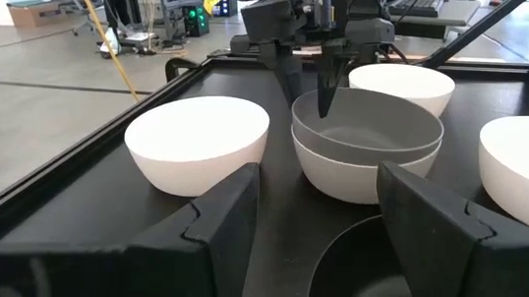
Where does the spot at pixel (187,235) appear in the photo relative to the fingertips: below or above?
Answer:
Below
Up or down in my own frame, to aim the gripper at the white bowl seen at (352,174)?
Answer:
Down
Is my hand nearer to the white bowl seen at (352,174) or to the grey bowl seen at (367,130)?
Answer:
The white bowl
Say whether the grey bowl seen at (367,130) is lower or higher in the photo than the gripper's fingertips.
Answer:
Higher
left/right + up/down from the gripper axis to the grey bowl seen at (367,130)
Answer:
Right 8.5 cm, down 9.0 cm
